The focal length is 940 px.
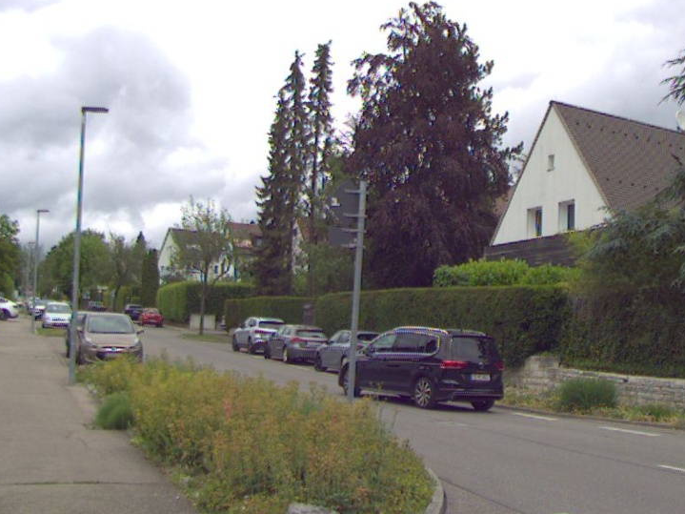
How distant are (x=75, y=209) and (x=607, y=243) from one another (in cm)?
1293

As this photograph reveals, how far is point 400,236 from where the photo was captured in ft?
179

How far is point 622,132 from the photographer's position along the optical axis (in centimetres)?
4187

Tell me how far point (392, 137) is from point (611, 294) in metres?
33.6

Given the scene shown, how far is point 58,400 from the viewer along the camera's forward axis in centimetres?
1688

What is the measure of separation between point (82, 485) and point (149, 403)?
2084mm

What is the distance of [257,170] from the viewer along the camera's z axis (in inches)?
2471

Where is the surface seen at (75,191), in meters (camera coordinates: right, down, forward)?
(-6.03, -1.42, 21.50)

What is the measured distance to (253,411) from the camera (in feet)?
32.1

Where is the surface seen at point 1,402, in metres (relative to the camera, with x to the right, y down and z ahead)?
(-5.81, 2.40, 15.97)

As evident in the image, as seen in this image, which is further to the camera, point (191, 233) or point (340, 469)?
point (191, 233)

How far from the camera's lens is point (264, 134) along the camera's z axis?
60917mm

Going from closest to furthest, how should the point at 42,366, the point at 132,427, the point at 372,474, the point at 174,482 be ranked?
the point at 372,474, the point at 174,482, the point at 132,427, the point at 42,366

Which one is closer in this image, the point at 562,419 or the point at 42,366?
the point at 562,419

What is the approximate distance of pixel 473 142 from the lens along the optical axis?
59353 millimetres

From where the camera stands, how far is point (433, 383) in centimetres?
1891

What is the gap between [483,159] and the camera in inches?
2146

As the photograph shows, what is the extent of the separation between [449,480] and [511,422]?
594 cm

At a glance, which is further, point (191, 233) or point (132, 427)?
point (191, 233)

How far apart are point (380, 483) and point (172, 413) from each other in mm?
3995

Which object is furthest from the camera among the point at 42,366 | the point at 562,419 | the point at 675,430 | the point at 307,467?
the point at 42,366

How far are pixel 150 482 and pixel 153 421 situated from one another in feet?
5.64

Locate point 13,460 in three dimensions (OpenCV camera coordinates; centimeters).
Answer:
(-367, 218, 1043)
